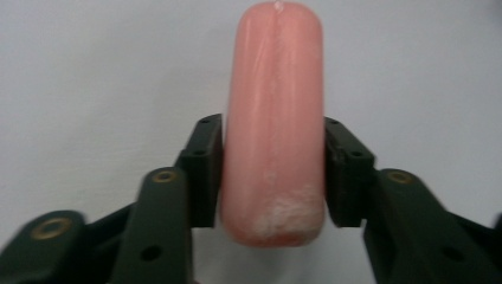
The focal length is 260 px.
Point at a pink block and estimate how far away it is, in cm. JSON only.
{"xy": [272, 188], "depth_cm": 7.9}
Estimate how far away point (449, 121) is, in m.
0.14
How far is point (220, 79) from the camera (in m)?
0.13
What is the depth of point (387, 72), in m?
0.14
